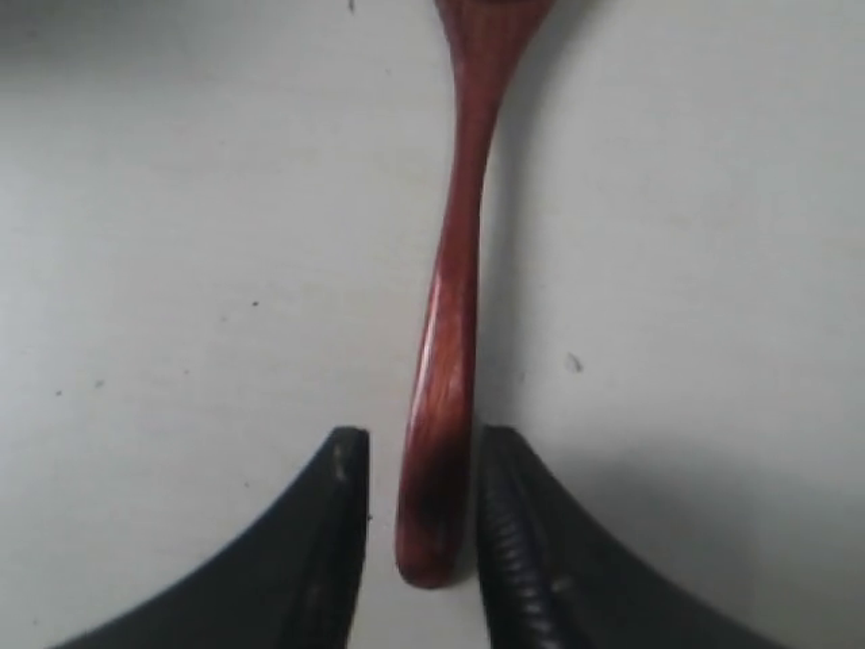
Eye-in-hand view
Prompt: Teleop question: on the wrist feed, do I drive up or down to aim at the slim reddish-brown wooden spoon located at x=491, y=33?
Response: Up, as the camera sees it.

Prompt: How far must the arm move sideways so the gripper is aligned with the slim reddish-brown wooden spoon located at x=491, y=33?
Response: For the slim reddish-brown wooden spoon located at x=491, y=33: 1.5 centimeters to the right.

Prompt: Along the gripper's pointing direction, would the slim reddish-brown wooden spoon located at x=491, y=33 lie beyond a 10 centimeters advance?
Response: No

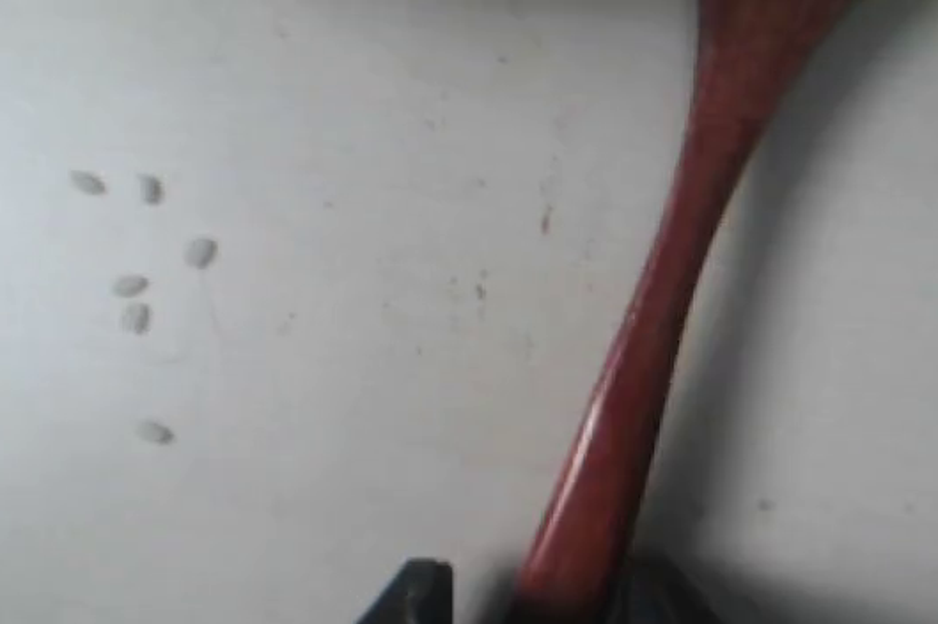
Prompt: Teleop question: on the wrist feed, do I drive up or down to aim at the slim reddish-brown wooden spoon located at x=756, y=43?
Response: Up, as the camera sees it.

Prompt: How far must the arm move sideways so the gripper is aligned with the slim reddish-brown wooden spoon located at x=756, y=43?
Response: For the slim reddish-brown wooden spoon located at x=756, y=43: 2.8 centimeters to the right.

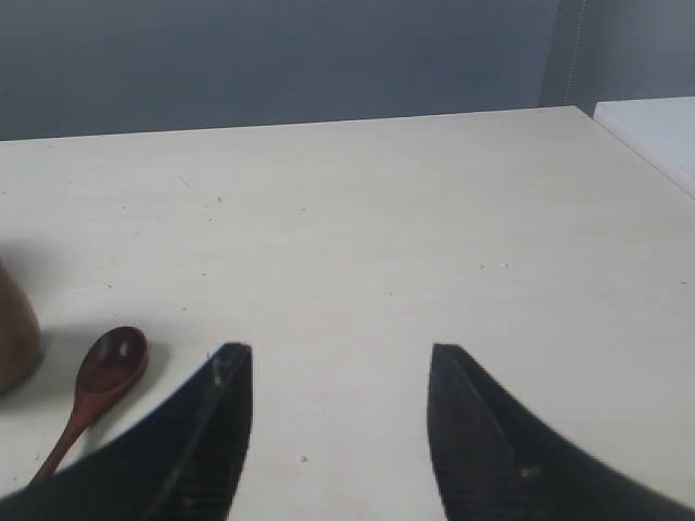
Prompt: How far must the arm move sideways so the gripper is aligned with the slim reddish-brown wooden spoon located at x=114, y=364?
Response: For the slim reddish-brown wooden spoon located at x=114, y=364: 13.9 centimeters to the left.

